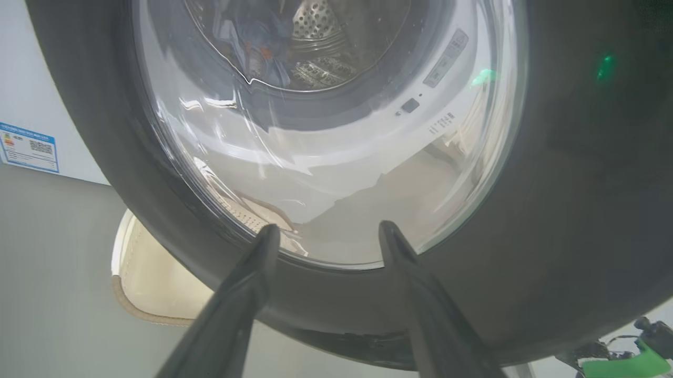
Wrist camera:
What is the Euclidean distance between the surface at (x=80, y=362) and the surface at (x=78, y=144)?
Answer: about 34.9 centimetres
From this vantage point, how far off is the surface at (x=78, y=144)?
Answer: about 40.7 centimetres
From this vantage point, how far off is the surface at (x=80, y=362)?
Answer: about 36.4 centimetres
